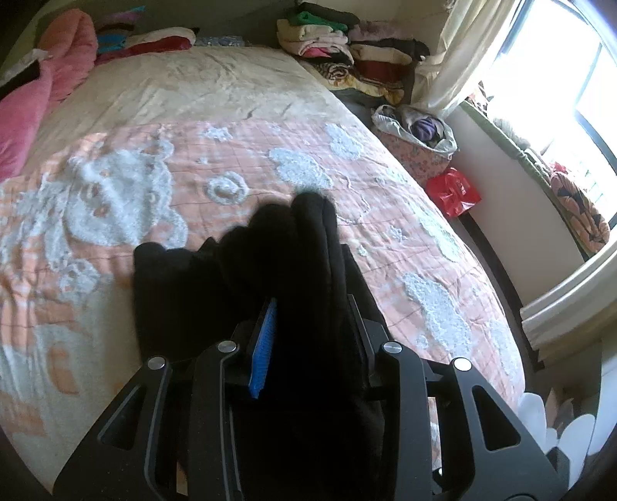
Check whether the camera can see a red bag. Return a boolean.
True

Locate a bed with one point.
(x=193, y=166)

For my depth test, please say which of pixel (x=173, y=99) and pixel (x=108, y=247) is the farther object.
Pixel (x=173, y=99).

Please report the distance between the lens and pixel (x=125, y=358). Use centimeters.
15.6cm.

